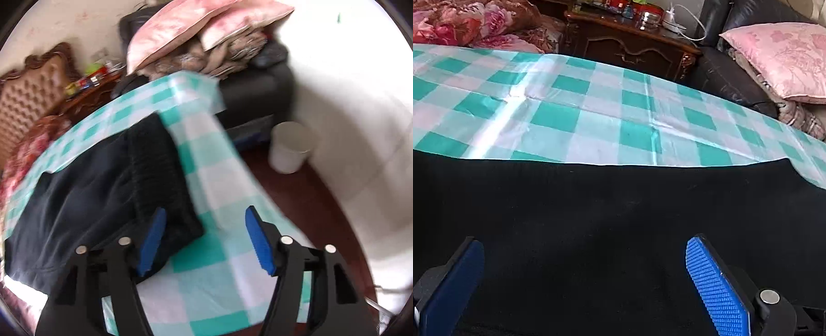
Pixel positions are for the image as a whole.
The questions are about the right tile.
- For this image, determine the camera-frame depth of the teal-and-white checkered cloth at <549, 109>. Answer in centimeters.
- 37 cm
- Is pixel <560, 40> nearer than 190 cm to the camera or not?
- yes
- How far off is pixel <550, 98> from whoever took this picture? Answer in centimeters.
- 39 cm
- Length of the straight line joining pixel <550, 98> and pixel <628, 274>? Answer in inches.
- 11 in
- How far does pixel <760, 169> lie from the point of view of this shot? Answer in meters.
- 0.35 m
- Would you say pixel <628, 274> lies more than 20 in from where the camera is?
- no
